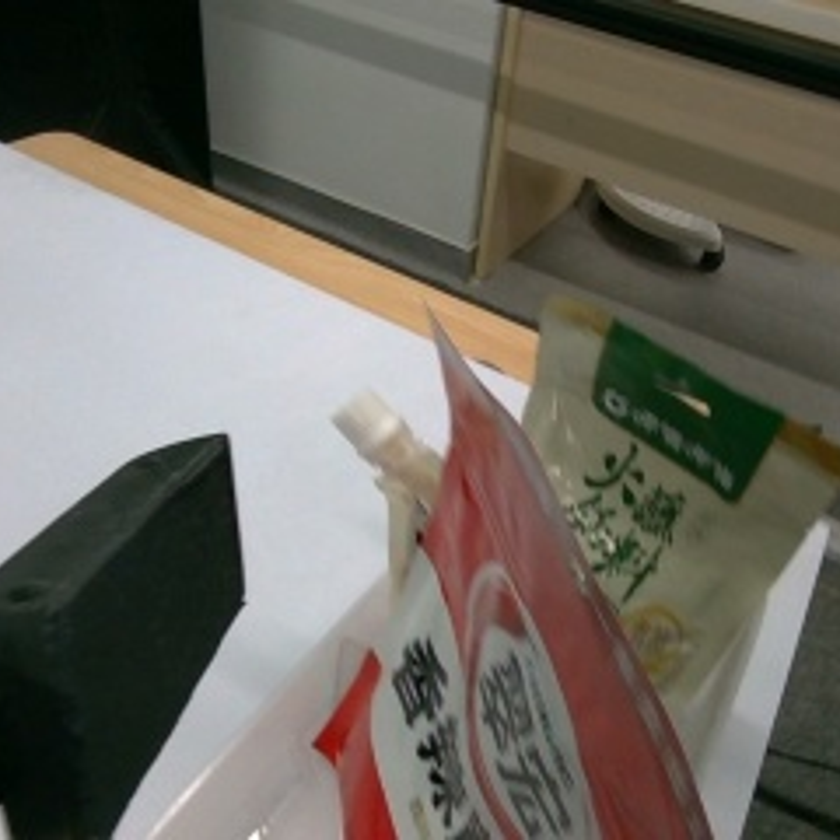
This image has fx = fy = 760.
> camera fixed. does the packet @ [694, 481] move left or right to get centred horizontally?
Left
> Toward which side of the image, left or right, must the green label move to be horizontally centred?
Left
